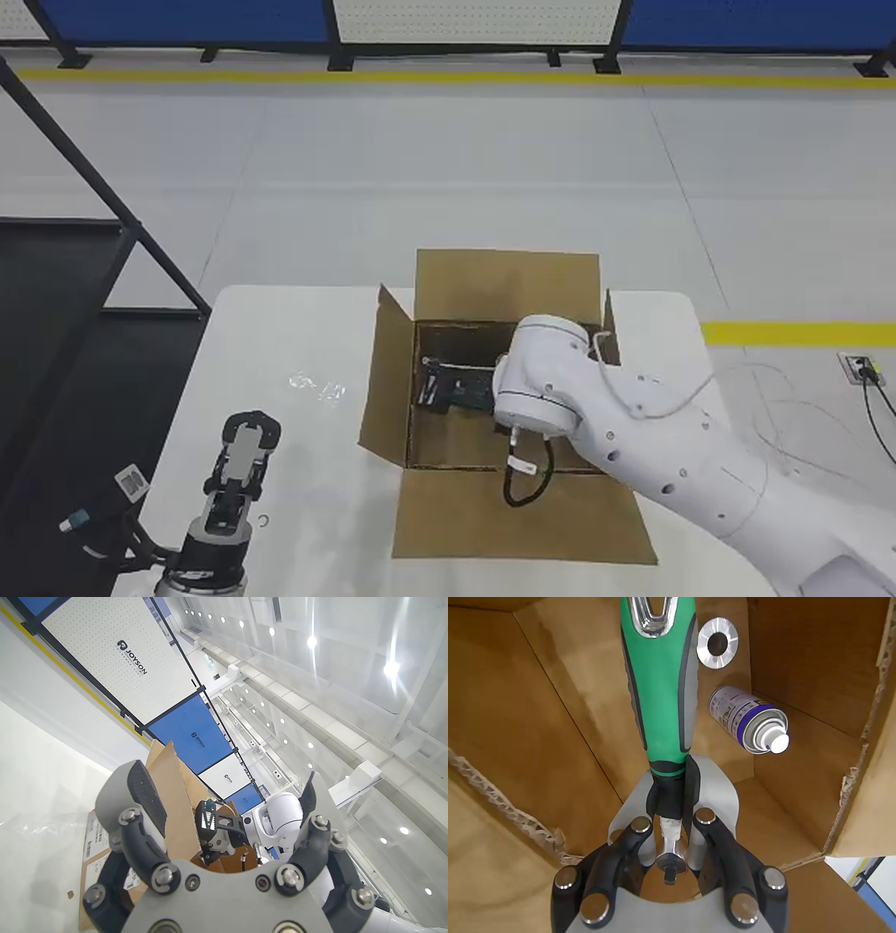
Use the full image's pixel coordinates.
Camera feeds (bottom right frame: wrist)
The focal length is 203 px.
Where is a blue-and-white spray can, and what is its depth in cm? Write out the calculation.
Pixel: (748, 719)
Edge pixels: (738, 742), (760, 699)
Size in pixels = √((760 − 738)² + (742 − 699)²) = 48 px
True size ≈ 4.5 cm
Depth = focal length × true size ÷ size in pixels = 203 × 4.5 ÷ 48 = 19.0 cm
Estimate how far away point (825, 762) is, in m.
0.174
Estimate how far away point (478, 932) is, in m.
0.117
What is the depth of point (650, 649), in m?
0.071
